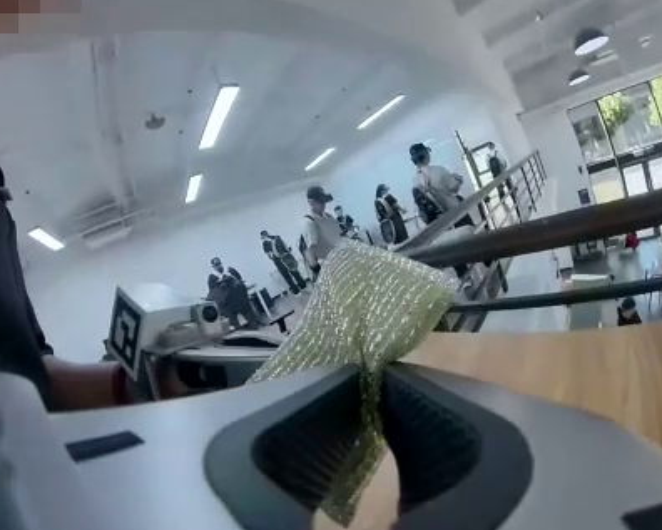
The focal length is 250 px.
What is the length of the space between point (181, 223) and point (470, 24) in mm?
6603

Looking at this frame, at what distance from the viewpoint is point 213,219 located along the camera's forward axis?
549.3 centimetres

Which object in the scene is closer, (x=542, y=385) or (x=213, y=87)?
(x=542, y=385)

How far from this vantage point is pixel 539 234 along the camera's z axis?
48.4 centimetres

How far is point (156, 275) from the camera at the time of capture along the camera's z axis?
471.9 cm

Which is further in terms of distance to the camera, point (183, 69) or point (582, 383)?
point (183, 69)

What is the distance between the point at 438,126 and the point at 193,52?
13.956 feet

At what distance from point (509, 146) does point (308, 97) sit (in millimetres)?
3881

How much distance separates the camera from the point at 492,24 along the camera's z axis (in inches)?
99.32

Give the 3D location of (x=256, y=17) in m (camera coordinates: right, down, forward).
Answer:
(-0.353, -0.984, 0.747)

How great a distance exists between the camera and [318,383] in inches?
3.74

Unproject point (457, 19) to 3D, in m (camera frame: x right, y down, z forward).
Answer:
(1.675, -3.553, 2.326)

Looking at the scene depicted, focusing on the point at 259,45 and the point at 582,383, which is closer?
the point at 582,383

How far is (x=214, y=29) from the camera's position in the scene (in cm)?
73.8

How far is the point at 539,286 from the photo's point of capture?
1.692m

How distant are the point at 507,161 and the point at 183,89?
17.277 feet

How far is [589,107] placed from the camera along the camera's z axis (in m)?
3.289

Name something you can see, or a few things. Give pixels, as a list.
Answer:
- mesh (356, 306)
